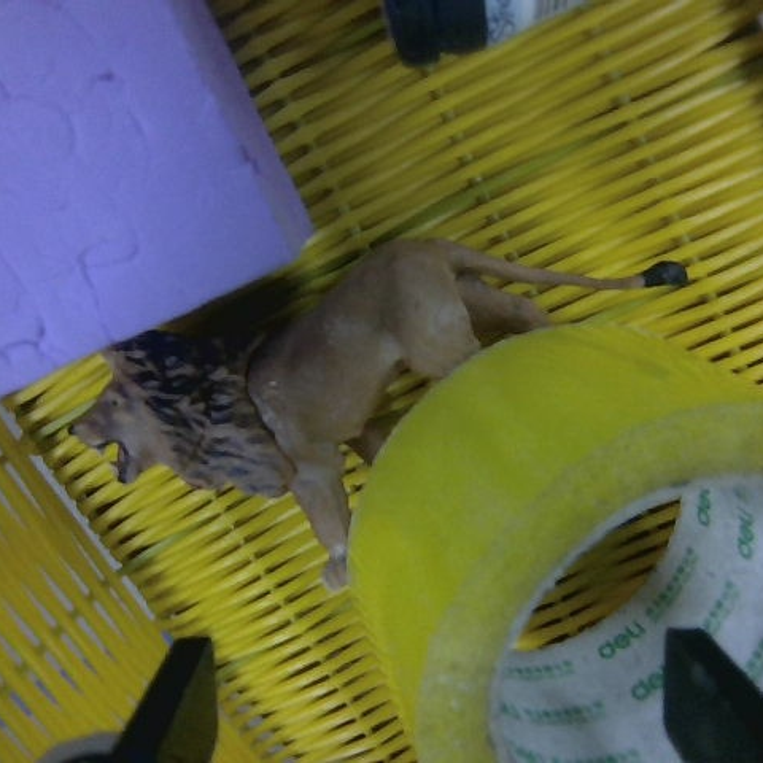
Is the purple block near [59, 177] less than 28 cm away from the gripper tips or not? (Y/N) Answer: Y
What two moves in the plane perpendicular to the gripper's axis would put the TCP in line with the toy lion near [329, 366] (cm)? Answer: left by 2, up by 6
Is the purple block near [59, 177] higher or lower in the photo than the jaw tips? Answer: higher
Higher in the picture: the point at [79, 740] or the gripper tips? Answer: the gripper tips
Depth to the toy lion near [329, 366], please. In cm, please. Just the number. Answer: 16
